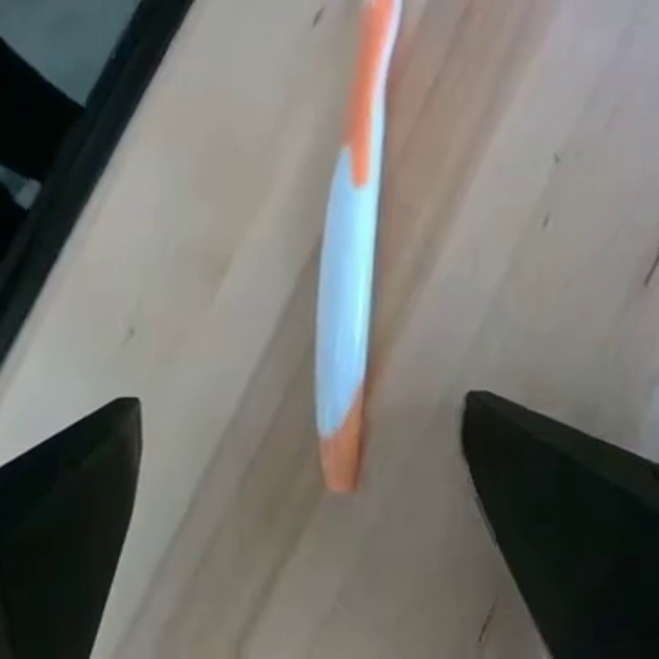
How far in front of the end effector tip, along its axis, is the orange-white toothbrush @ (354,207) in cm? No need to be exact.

2 cm

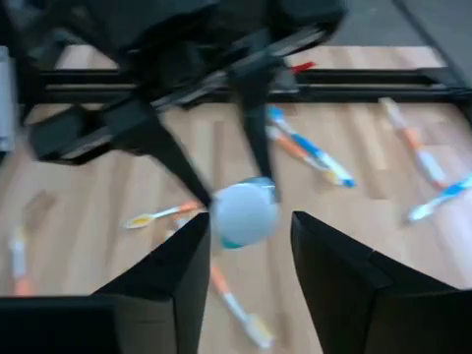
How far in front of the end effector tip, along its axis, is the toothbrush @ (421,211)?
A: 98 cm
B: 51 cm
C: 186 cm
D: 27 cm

D

